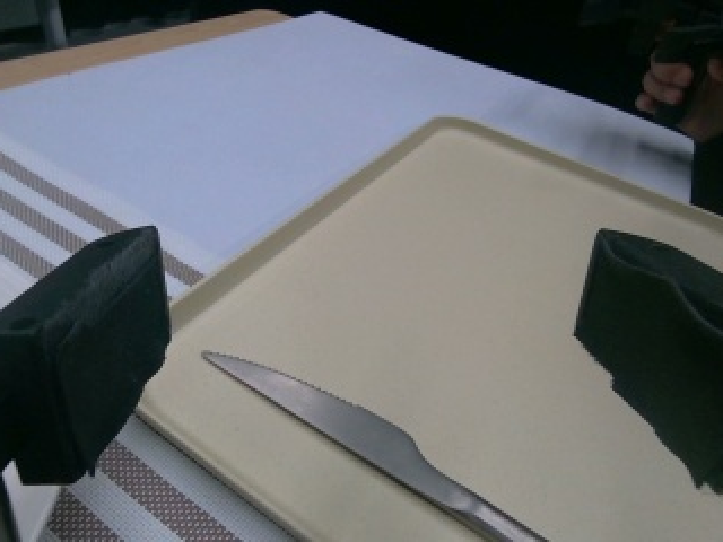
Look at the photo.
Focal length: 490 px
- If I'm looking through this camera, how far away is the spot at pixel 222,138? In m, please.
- Its depth is about 0.376 metres.
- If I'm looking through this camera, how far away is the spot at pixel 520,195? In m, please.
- Its depth is about 0.392 metres.
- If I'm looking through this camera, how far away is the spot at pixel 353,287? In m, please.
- Its depth is about 0.272 metres.
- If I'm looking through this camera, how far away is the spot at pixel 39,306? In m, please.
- Its depth is about 0.062 metres.
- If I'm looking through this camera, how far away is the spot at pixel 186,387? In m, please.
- Its depth is about 0.203 metres.
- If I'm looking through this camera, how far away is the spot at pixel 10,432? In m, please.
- Its depth is about 0.058 metres.
